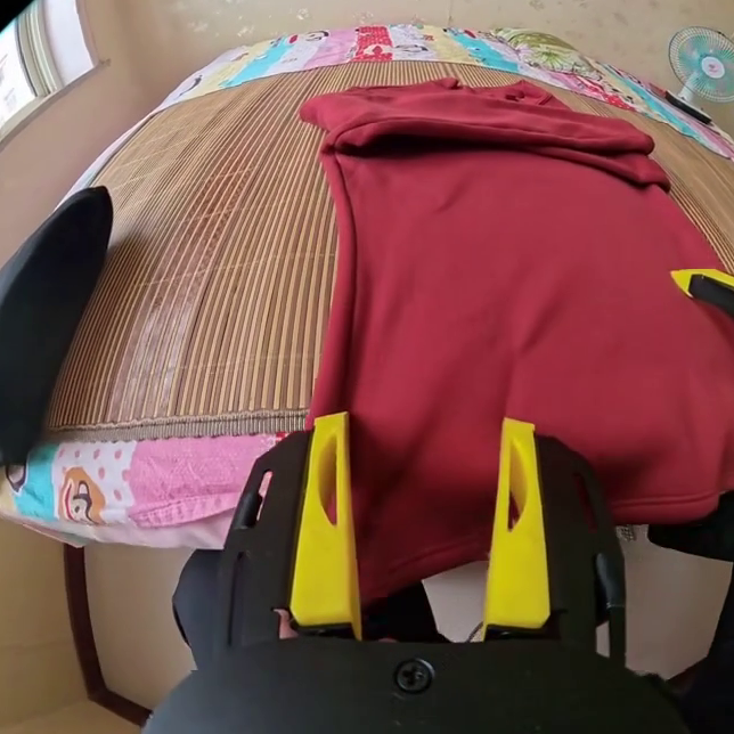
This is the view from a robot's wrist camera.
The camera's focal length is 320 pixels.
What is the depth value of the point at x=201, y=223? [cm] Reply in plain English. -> From where the picture was taken, the point at x=201, y=223 is about 34.0cm away.
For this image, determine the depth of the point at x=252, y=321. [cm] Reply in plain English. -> The point at x=252, y=321 lies at roughly 25.6cm from the camera.
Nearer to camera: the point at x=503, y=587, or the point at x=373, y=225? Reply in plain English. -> Out of the point at x=503, y=587 and the point at x=373, y=225, closest to the camera is the point at x=503, y=587.
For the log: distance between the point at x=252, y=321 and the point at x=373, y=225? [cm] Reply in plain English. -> The point at x=252, y=321 and the point at x=373, y=225 sit about 13.1cm from each other.
